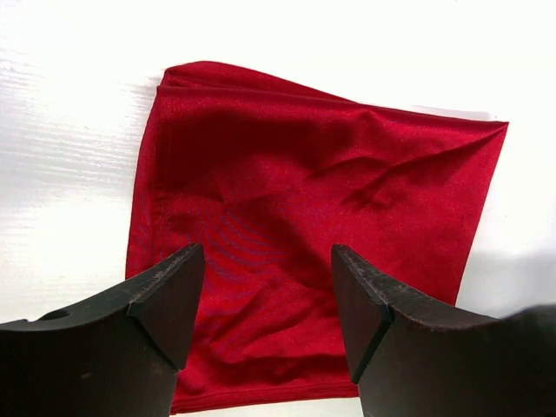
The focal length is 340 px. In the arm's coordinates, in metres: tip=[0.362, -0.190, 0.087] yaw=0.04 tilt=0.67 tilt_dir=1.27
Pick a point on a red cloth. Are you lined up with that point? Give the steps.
Red cloth: pixel (265, 168)
Where the gripper would land if lowered vertically: (242, 209)
Error right in the image: about 0.016 m
Error up in the image: about 0.026 m
Image right, in the arm's axes = (cos(yaw), sin(yaw)) = (cos(0.04), sin(0.04)) = (0.999, 0.040)
Image up, in the arm's axes = (-sin(yaw), cos(yaw)) = (-0.040, 0.999)
Move = error right * image right + error up * image up = 0.016 * (0.999, 0.040) + 0.026 * (-0.040, 0.999) = (0.015, 0.027) m
New position = tip + move = (0.362, -0.190) + (0.015, 0.027) = (0.377, -0.163) m
Distance to move = sqrt(0.015^2 + 0.027^2) = 0.031 m
Lined up (within 0.02 m)? 0.031 >= 0.02, so no
